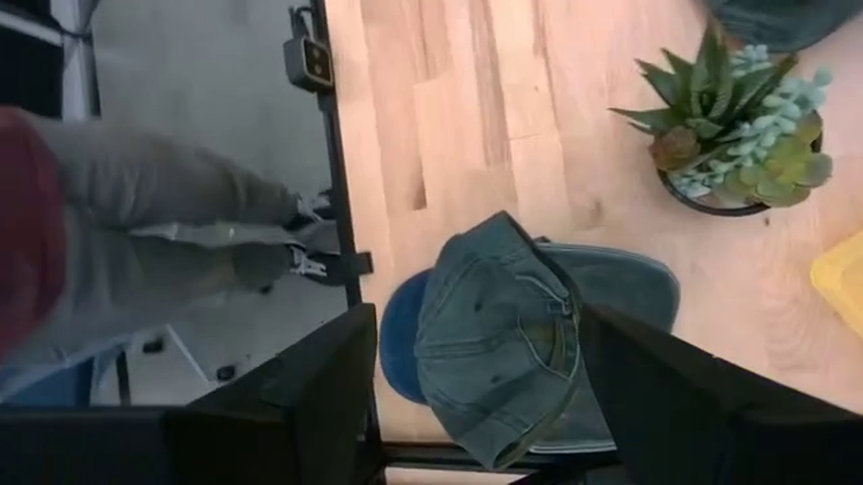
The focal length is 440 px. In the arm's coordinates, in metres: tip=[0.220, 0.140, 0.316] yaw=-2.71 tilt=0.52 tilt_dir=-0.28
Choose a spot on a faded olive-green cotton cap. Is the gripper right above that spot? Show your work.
Faded olive-green cotton cap: at (502, 330)
Where the gripper would land: (573, 261)
Gap right in the image ≈ -0.062 m
Gap up in the image ≈ -0.065 m
Image right, in the arm's axes = (cos(yaw), sin(yaw)) = (cos(-2.71), sin(-2.71)) = (-0.908, -0.418)
Image up, in the arm's axes = (-sin(yaw), cos(yaw)) = (0.418, -0.908)
Move = gap right * image right + gap up * image up = -0.062 * (-0.908, -0.418) + (-0.065) * (0.418, -0.908) = (0.029, 0.085) m
Goal = tip + move = (0.220, 0.140) + (0.029, 0.085) = (0.249, 0.225) m
Distance to move = sqrt(0.029^2 + 0.085^2) = 0.090 m
Lined up (within 0.02 m)? 0.090 >= 0.02, so no
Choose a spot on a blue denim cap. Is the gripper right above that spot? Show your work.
Blue denim cap: at (614, 291)
Where the gripper would land: (573, 261)
Gap right in the image ≈ 0.029 m
Gap up in the image ≈ -0.025 m
Image right, in the arm's axes = (cos(yaw), sin(yaw)) = (cos(-2.71), sin(-2.71)) = (-0.908, -0.418)
Image up, in the arm's axes = (-sin(yaw), cos(yaw)) = (0.418, -0.908)
Move = gap right * image right + gap up * image up = 0.029 * (-0.908, -0.418) + (-0.025) * (0.418, -0.908) = (-0.037, 0.011) m
Goal = tip + move = (0.220, 0.140) + (-0.037, 0.011) = (0.183, 0.151) m
Distance to move = sqrt((-0.037)^2 + 0.011^2) = 0.039 m
Lined up (within 0.02 m)? 0.039 >= 0.02, so no
